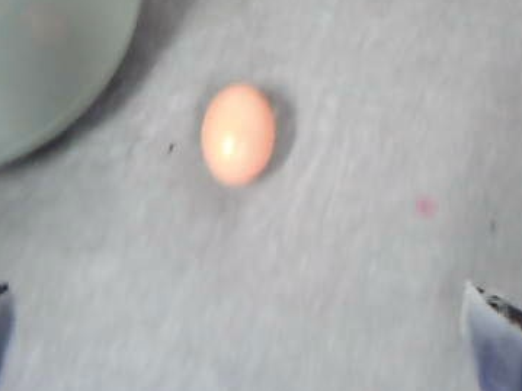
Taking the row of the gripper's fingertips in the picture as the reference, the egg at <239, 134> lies above it.
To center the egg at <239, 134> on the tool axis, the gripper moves 1 centimeter left and 4 centimeters down.
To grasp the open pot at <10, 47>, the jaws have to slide left.
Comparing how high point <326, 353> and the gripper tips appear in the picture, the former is lower.
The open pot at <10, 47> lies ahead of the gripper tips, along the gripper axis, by 22 centimeters.
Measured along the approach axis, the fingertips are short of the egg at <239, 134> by 23 centimeters.
